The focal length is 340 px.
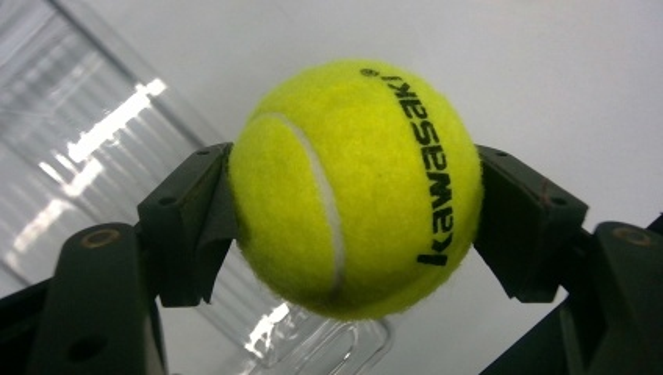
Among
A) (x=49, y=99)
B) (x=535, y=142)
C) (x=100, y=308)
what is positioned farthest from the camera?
(x=535, y=142)

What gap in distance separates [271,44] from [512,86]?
161 mm

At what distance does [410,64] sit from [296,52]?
7.4 cm

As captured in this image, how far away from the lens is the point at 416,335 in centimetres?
24.2

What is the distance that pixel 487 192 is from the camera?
0.088 m

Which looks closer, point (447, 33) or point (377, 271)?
point (377, 271)

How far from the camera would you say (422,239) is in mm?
61

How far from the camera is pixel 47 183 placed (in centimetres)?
20.6

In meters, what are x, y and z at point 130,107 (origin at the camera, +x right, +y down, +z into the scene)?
(-0.122, -0.049, 0.205)

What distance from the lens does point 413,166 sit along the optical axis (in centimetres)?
5.9

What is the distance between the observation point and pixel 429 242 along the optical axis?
62mm

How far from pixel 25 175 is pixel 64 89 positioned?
0.189ft

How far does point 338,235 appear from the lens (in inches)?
2.33

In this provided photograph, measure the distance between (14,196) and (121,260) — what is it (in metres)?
0.210

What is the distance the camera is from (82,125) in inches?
8.02

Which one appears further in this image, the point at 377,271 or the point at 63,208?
the point at 63,208

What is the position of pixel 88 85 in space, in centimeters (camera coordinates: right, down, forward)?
(-14.6, -6.2, 20.1)

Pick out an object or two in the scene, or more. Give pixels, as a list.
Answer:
- clear box (71,147)
